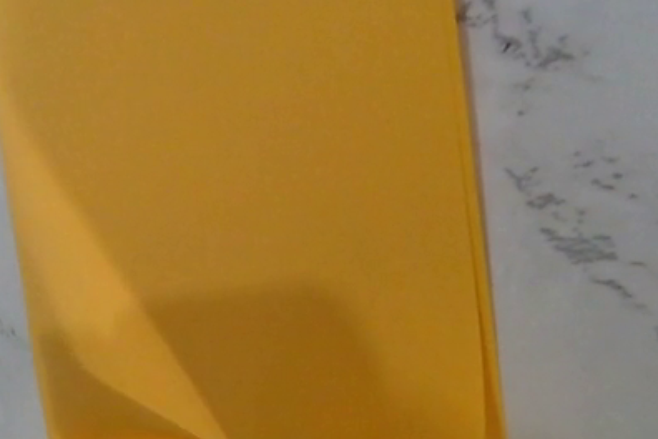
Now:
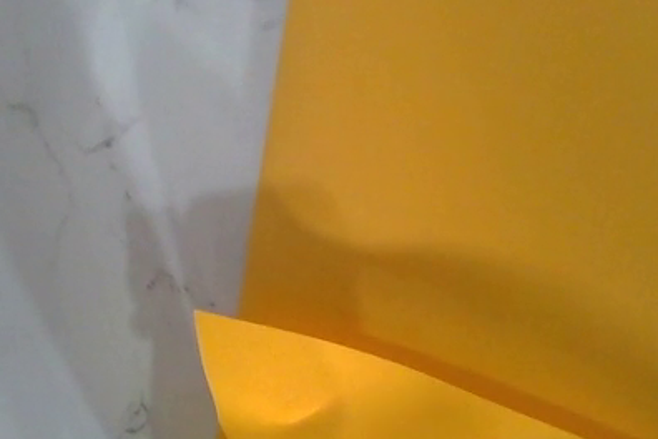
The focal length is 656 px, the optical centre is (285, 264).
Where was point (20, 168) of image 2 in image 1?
out of view
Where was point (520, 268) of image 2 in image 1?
[271, 285]
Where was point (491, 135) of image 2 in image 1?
[226, 141]
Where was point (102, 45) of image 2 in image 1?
out of view
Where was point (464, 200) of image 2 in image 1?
[214, 215]
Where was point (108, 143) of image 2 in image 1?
out of view
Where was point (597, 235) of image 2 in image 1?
[330, 241]
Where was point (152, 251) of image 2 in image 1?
out of view
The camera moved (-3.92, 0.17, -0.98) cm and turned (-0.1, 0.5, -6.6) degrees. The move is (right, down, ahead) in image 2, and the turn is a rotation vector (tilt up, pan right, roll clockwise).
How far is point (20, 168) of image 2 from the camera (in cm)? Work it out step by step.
In image 1: out of view, so can't triangulate
Depth ≈ 19.8 cm
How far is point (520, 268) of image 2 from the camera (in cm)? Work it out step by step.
In image 1: (271, 285)
Lens distortion: small
Corrected for the turn = (271, 285) rotated by (0.1, -0.5, 6.6) degrees = (263, 282)
Disparity in x = 263 - 520 = -257 px
Pixels from centre = 263 - 285 = -22 px
Depth = (focal length · move right - pixels from centre · move ahead) / disparity = (656 · (-3.92) - (-22) · (-0.98)) / (-257) = (-2571.52 - 21.56) / (-257) = -2593.08 / (-257) = 10.1 cm
